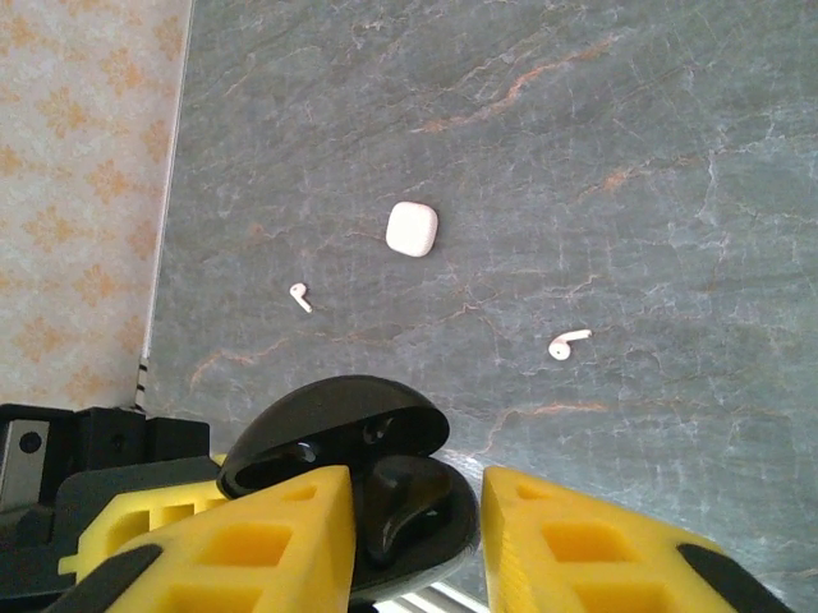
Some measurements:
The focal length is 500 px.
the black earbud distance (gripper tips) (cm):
0.2
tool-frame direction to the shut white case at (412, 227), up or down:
down
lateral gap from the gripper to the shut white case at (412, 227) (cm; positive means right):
-0.2
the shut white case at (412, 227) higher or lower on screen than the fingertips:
higher
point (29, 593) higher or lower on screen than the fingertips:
lower
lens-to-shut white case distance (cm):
43.1
